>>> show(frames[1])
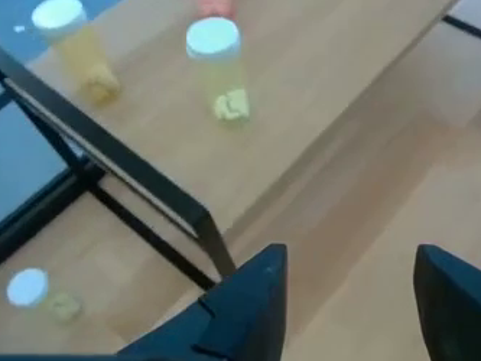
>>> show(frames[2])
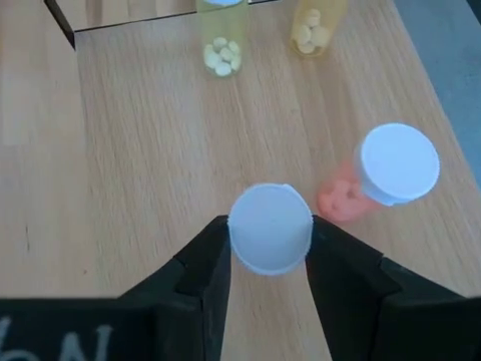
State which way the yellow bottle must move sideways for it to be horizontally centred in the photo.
Left.
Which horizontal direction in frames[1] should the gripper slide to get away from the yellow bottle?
Right.
